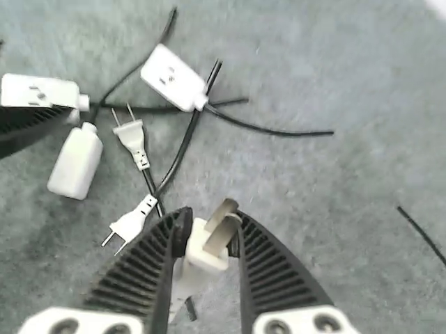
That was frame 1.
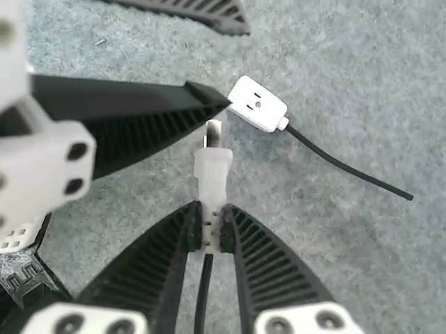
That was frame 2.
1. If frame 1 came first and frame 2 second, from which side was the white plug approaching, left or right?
left
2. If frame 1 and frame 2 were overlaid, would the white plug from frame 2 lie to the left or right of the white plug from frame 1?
right
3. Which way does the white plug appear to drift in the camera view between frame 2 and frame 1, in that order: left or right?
left
